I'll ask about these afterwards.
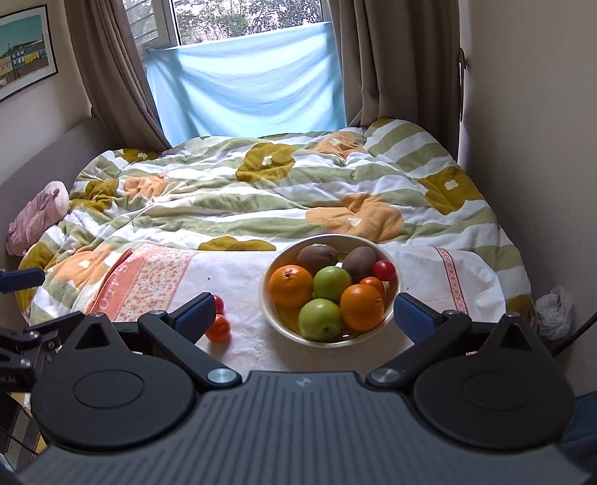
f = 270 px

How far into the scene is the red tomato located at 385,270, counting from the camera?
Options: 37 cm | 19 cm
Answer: 37 cm
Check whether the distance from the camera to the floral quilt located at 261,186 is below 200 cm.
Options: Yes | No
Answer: Yes
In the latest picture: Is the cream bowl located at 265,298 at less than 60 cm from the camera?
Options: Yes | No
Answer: Yes
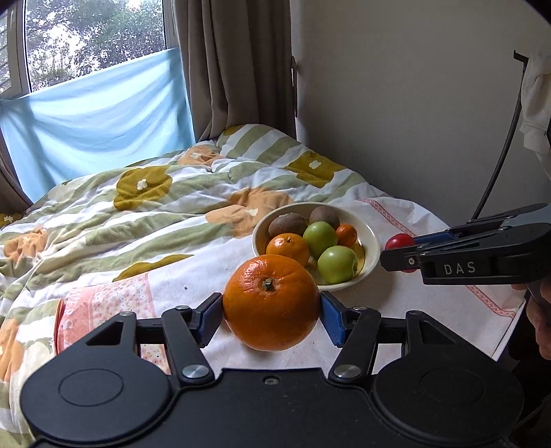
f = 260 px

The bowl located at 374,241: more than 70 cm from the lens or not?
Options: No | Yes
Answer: No
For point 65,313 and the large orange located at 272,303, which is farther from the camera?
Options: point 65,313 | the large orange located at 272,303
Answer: point 65,313
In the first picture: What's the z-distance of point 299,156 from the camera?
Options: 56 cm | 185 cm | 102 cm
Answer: 102 cm
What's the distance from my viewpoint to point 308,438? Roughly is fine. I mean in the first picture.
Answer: 4 cm.
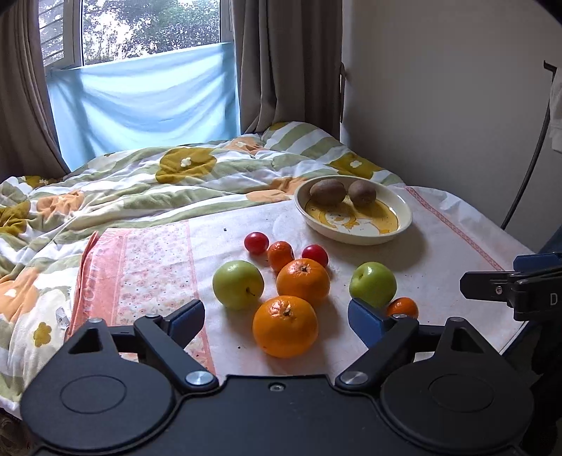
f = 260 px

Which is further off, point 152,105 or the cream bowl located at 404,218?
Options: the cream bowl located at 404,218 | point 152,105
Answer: point 152,105
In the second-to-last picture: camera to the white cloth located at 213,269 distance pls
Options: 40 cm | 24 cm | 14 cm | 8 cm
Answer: 40 cm
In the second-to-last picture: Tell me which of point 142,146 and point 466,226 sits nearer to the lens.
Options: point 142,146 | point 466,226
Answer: point 466,226
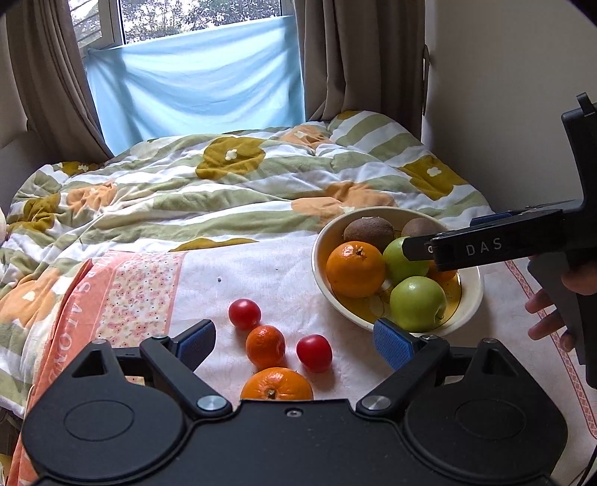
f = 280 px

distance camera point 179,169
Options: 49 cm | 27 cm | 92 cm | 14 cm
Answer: 92 cm
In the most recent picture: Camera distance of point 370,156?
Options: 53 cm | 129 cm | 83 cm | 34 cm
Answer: 83 cm
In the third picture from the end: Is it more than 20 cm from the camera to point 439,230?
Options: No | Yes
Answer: Yes
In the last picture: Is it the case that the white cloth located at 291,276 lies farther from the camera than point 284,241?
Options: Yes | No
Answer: No
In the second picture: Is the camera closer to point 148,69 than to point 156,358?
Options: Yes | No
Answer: No
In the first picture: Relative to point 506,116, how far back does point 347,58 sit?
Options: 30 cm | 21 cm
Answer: 30 cm
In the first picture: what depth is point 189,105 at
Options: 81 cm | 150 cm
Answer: 150 cm
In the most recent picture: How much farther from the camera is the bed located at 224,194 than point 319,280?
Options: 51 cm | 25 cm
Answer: 51 cm
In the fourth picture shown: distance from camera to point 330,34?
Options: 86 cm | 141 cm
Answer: 86 cm
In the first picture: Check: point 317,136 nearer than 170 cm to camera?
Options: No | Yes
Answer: Yes
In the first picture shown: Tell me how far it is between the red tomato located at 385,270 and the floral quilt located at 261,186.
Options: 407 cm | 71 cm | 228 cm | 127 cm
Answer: 71 cm
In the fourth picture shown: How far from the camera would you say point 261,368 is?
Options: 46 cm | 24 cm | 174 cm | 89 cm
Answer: 24 cm
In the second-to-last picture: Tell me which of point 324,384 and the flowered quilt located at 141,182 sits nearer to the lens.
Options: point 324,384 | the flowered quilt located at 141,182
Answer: point 324,384
